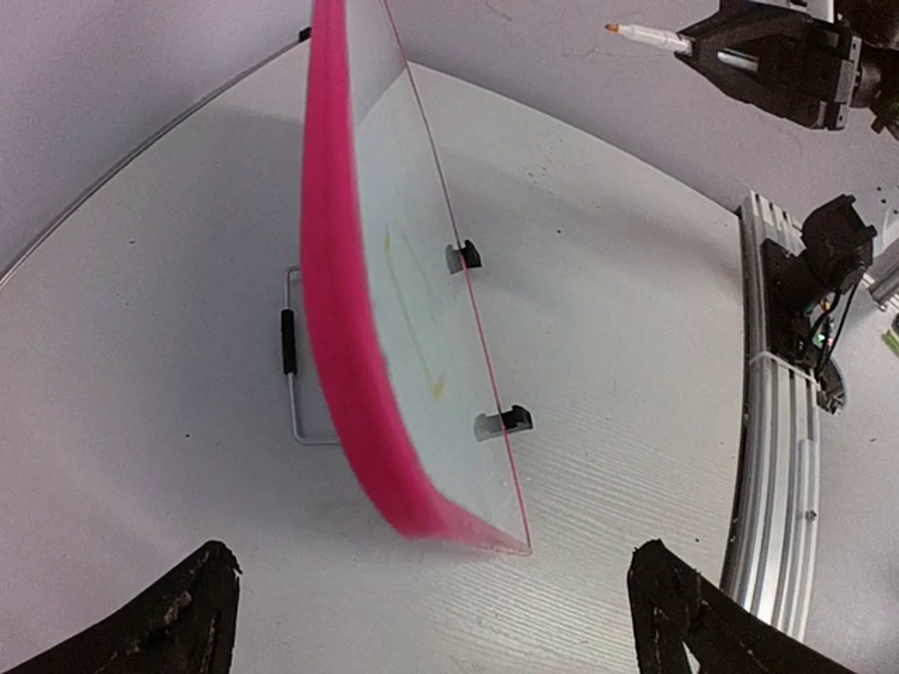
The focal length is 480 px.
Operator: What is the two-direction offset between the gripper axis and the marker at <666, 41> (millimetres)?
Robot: 111 millimetres right and 133 millimetres up
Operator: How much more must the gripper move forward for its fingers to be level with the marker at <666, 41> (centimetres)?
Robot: Around 16.6 centimetres
